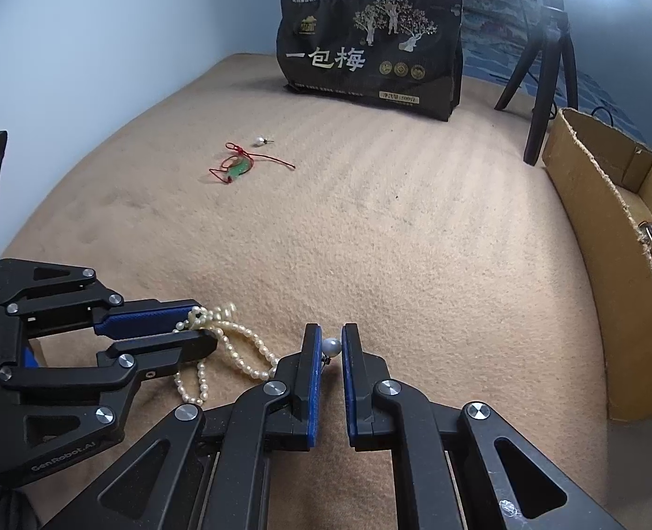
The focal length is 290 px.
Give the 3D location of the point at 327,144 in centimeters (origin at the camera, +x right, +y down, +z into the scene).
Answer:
(0.1, -10.8, 24.4)

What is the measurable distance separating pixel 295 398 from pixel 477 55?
855mm

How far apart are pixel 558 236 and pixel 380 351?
15.7 centimetres

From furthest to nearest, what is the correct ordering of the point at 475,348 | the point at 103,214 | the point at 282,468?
the point at 103,214 → the point at 475,348 → the point at 282,468

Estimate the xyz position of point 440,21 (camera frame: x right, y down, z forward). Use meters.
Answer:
(0.115, -0.245, 0.195)

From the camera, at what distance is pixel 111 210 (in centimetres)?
22.9

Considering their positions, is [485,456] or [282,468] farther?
[282,468]

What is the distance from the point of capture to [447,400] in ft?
0.367

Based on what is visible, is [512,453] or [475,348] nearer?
[512,453]

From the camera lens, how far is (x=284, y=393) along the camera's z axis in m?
0.078

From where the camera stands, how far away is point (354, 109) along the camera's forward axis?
0.289 meters

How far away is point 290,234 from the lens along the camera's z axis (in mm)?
181

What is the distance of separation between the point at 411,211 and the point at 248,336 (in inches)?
5.05

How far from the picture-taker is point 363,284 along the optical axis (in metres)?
0.153

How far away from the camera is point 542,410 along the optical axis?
0.322ft

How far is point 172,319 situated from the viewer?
12.9 cm

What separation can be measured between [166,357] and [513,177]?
0.899 ft

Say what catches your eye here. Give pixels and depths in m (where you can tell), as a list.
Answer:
- small pearl stud earring [332, 346]: 0.120 m
- tripod [547, 63]
- cardboard box [626, 283]
- black snack bag [369, 49]: 0.256 m
